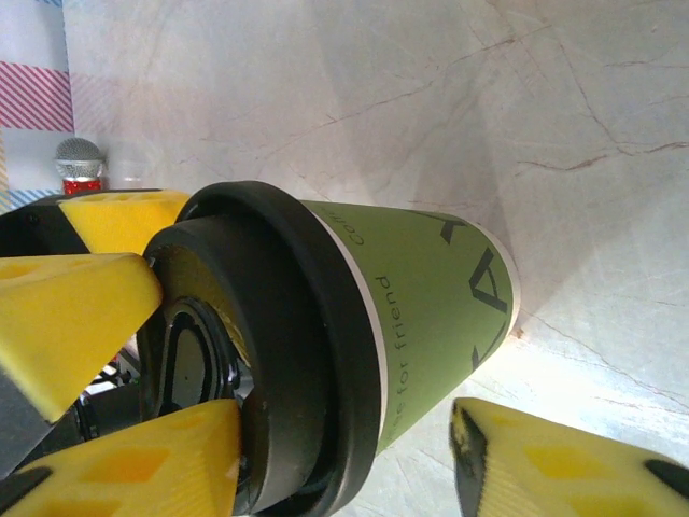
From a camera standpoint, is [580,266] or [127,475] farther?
[580,266]

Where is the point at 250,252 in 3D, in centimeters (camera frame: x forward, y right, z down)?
(8.6, -1.8, -0.2)

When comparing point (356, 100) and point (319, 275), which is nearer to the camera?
point (319, 275)

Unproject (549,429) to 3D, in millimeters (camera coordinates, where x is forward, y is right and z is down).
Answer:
(73, 37, 29)

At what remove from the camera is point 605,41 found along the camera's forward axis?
134mm

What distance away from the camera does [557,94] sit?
14.6 cm

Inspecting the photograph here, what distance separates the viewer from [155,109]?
38.8 centimetres

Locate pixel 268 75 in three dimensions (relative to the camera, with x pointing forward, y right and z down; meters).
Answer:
(0.261, -0.044, -0.114)

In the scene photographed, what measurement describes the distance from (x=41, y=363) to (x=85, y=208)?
91 millimetres

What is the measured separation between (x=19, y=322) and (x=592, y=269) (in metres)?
0.166

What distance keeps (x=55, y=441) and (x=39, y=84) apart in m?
0.509

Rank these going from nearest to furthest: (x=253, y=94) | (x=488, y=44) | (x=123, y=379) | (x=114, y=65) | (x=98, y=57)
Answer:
(x=488, y=44) < (x=253, y=94) < (x=114, y=65) < (x=98, y=57) < (x=123, y=379)

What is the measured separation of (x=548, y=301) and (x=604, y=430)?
0.049 m

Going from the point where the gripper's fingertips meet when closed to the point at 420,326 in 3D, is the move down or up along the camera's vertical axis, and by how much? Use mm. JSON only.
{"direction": "up", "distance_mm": 19}

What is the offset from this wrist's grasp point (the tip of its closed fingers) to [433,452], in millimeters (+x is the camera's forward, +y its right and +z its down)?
(112, 44, 59)

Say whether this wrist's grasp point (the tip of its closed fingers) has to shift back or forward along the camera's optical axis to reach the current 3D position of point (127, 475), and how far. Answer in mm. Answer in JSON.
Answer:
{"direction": "back", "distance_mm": 28}

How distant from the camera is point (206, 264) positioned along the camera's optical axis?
0.088 metres

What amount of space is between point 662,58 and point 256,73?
21.6 centimetres

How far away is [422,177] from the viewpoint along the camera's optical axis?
190mm

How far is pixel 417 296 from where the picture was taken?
0.104 meters

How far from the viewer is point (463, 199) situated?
0.177 meters

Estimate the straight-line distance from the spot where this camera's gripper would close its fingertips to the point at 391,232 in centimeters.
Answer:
4.9

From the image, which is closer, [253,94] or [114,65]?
[253,94]

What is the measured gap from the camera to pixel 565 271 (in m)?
0.152

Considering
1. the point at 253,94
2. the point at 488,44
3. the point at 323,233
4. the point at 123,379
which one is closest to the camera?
the point at 323,233

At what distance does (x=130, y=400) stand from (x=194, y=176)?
0.263m

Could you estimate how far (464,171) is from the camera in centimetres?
17.5
